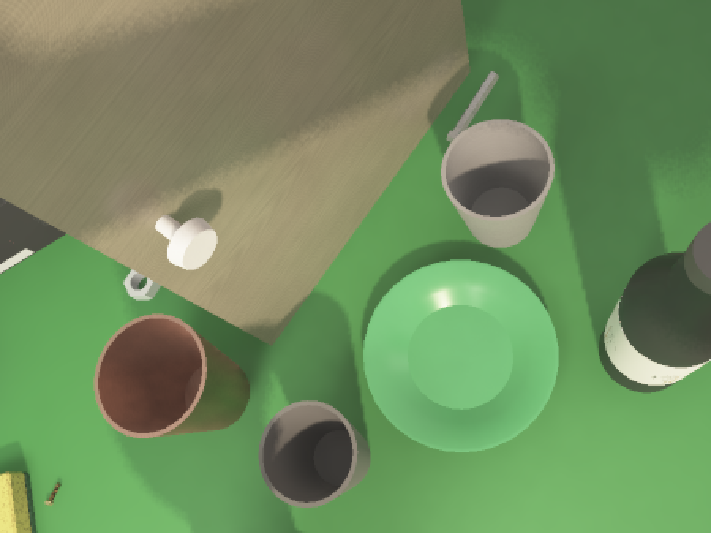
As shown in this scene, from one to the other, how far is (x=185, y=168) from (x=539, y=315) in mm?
284

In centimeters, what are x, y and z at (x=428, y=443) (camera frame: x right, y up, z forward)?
(5.3, -12.7, 49.7)

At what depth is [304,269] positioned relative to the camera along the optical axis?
1.757ft

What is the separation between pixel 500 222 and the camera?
0.464m

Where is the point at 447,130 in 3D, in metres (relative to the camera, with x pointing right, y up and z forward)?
(0.079, 0.116, 0.588)

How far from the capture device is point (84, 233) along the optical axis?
317mm

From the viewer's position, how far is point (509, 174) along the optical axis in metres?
0.537

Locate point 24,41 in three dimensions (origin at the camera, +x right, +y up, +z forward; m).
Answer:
(-0.117, 0.079, 0.241)

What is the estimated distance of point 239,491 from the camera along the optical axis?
0.538 meters

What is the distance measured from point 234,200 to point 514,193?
249mm

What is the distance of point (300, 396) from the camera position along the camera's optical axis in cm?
54.9

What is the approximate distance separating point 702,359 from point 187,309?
400 mm

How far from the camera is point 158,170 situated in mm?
336

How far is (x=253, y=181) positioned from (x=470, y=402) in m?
0.235

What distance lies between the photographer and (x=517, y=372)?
0.511m

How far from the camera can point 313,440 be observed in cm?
52.2
